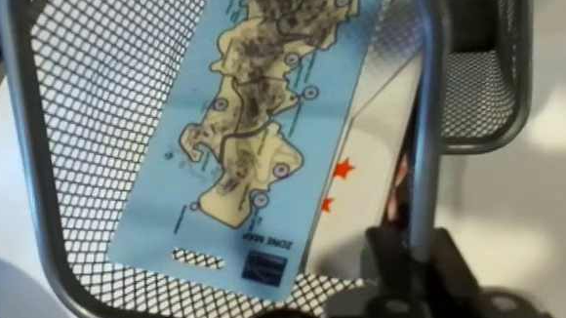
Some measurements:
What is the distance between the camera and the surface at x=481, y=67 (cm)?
31.0 centimeters.
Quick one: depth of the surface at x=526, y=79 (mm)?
245 millimeters.
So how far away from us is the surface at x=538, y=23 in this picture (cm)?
33.0 centimeters.
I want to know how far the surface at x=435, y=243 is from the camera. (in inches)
6.2 inches.
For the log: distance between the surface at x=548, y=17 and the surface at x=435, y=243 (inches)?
8.2 inches.
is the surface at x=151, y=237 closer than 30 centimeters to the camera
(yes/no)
Yes.
